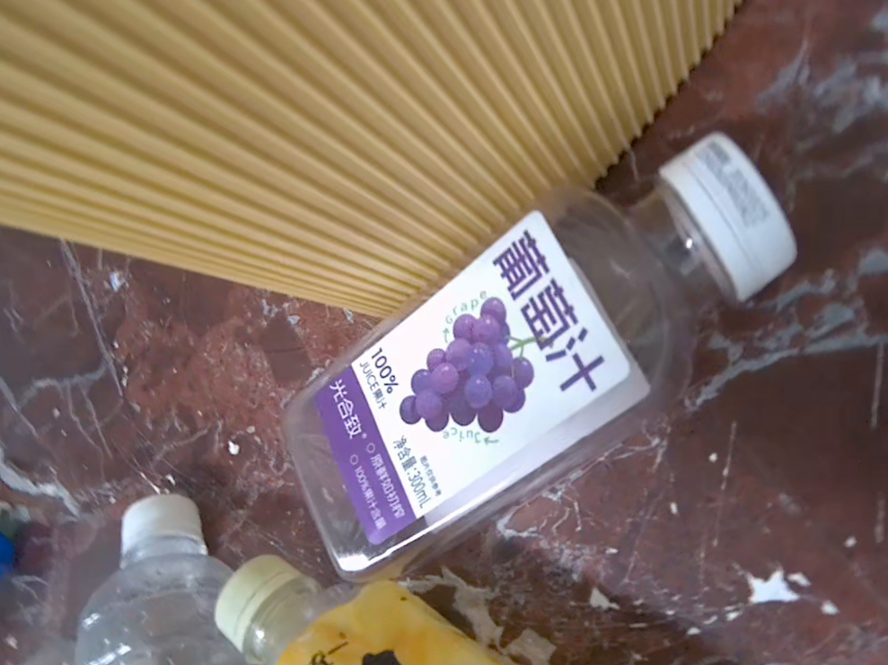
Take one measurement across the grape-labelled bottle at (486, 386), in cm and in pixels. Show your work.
Physical span ≈ 15.5 cm
Endpoints: (310, 510), (768, 189)
Span in the image = √((768 - 310)² + (510 - 189)²) = 559 px
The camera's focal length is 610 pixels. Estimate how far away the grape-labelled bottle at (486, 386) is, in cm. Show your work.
Distance from the camera = focal length · physical span / span in the image = 610 · 15.5 / 559 = 16.9 cm
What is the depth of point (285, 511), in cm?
25.7
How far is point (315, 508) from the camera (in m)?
0.196
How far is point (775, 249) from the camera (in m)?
0.150
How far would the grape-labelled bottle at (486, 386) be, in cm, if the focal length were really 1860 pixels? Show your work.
Distance from the camera = focal length · physical span / span in the image = 1860 · 15.5 / 559 = 51.6 cm
